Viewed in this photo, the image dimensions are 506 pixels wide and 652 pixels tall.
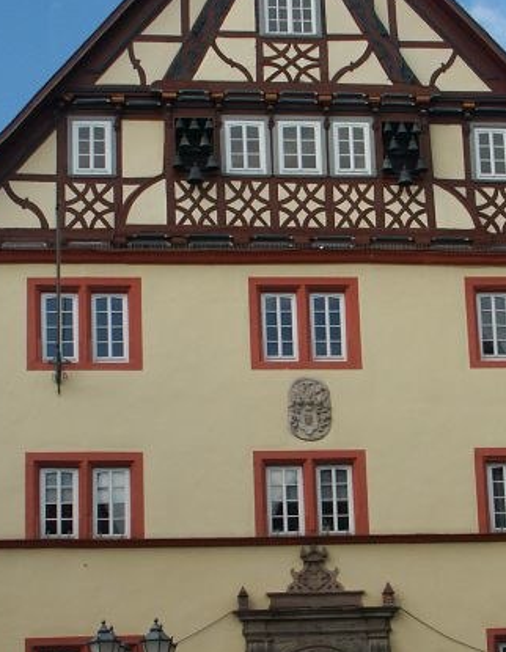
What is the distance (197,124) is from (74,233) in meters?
3.09

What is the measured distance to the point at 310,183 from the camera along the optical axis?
34.7 metres

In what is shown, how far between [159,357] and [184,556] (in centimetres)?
374

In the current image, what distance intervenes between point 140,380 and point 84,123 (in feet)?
16.9

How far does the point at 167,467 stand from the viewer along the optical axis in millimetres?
33083

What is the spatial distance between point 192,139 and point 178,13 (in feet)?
9.42

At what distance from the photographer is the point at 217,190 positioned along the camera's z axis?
34546 millimetres

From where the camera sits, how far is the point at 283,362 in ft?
111

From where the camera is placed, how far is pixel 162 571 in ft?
107

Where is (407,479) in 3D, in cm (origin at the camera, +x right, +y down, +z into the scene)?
(285, 283, 3340)

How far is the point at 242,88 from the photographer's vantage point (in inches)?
1378

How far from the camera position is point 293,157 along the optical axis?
34.8m

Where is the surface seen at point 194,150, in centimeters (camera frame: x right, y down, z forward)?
(-111, -331, 3431)

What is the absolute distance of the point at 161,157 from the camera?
34.6 meters

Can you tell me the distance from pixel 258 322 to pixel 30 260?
4.39 meters

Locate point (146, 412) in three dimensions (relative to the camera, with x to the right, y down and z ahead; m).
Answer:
(-1.94, 1.58, 33.26)

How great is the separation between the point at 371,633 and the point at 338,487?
2.76 m

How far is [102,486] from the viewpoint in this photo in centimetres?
3306
